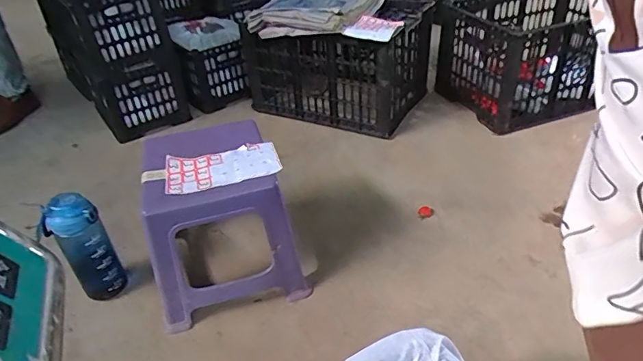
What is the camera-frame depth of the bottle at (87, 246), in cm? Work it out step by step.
Edge pixels: (49, 200), (123, 289)
True size across the view ≈ 21.9 cm
Size in pixels = √((123 − 49)² + (289 − 200)²) = 116 px
Focal length ≈ 470 px
Depth = focal length × true size ÷ size in pixels = 470 × 21.9 ÷ 116 = 88.7 cm
